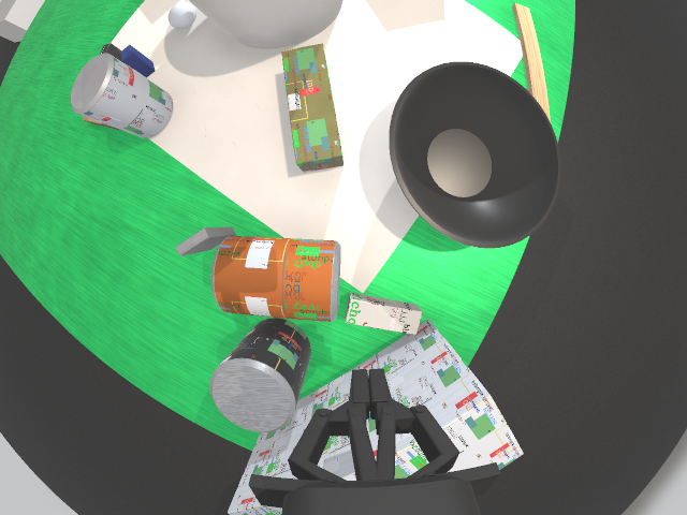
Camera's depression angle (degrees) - 83°
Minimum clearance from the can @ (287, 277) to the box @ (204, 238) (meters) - 0.006 m
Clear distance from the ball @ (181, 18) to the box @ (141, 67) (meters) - 0.054 m
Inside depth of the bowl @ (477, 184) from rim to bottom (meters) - 0.064 m
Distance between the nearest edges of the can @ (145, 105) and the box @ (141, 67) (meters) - 0.035 m
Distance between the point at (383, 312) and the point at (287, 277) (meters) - 0.103 m
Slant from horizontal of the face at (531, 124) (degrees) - 66°
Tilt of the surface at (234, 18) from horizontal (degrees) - 83°
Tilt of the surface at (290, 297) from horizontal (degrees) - 14°
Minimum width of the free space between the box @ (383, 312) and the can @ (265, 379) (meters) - 0.048 m
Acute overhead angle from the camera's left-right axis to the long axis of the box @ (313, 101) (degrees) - 81°
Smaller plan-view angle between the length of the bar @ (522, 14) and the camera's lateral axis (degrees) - 86°
